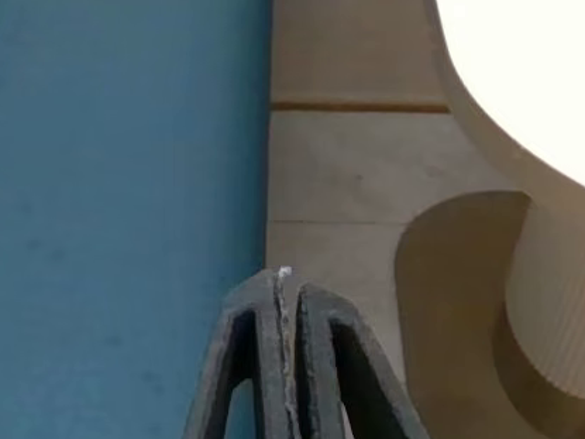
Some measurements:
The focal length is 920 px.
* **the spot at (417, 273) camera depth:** 58 inches
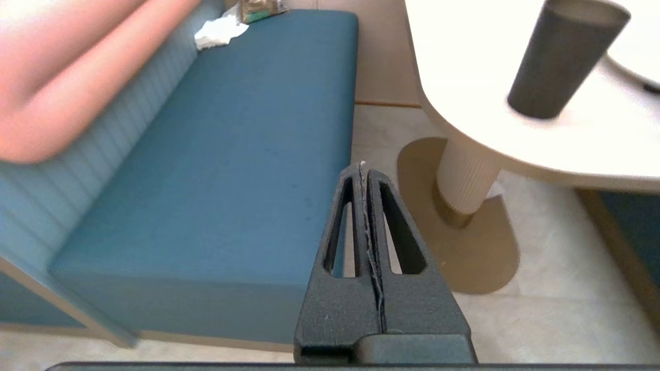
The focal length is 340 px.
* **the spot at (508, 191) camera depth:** 55 inches
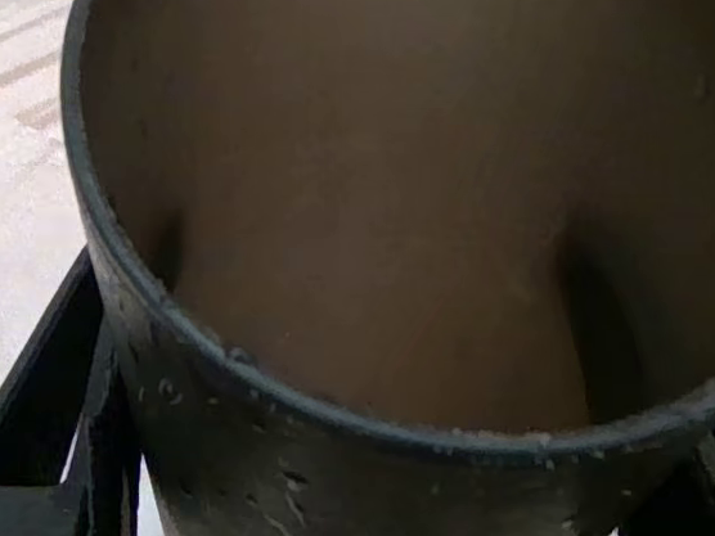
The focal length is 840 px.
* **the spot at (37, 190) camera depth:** 10 inches
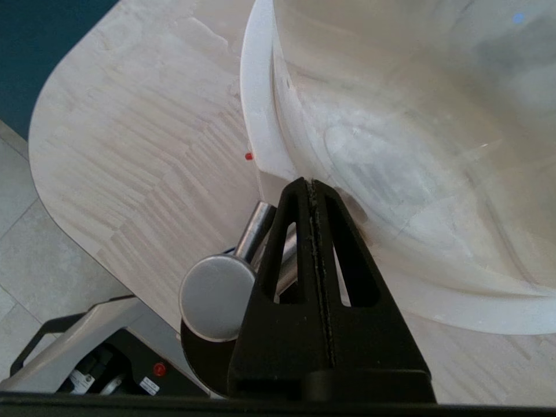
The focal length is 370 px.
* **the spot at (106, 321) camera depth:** 35 inches
